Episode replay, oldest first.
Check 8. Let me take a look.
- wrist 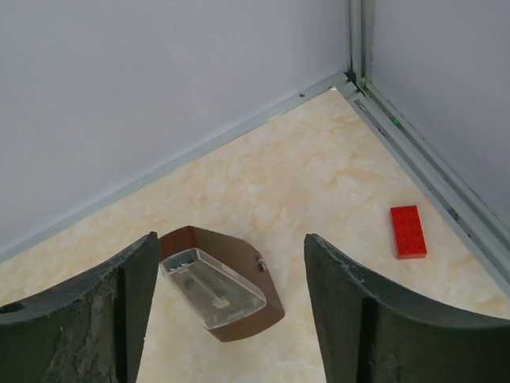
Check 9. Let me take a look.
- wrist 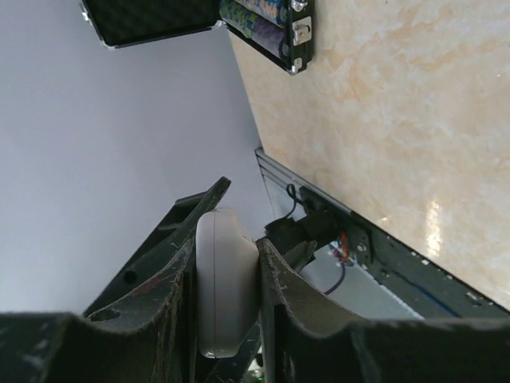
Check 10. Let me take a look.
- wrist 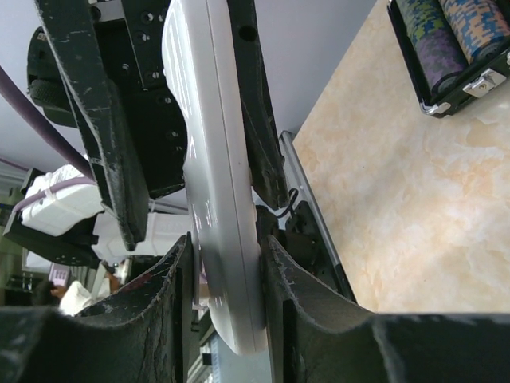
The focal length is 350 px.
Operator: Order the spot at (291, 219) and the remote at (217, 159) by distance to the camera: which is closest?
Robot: the remote at (217, 159)
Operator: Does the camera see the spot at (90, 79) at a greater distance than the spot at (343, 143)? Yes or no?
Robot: no
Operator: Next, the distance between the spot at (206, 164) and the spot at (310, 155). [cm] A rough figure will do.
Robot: around 56cm
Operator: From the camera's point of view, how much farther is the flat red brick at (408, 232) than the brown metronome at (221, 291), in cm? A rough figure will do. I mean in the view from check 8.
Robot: around 8cm
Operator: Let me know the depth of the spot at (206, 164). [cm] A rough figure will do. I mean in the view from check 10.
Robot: around 11cm
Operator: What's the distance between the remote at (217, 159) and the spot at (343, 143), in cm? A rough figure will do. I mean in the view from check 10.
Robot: around 49cm
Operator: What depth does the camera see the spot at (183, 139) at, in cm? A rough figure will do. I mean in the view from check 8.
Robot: around 59cm
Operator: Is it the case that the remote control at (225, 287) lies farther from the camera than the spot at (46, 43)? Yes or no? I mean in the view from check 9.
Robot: no
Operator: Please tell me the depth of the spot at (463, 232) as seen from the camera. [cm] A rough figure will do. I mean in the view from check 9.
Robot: around 37cm
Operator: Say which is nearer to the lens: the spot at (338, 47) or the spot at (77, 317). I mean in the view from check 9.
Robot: the spot at (77, 317)
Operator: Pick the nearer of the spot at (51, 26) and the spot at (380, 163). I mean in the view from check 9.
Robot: the spot at (380, 163)
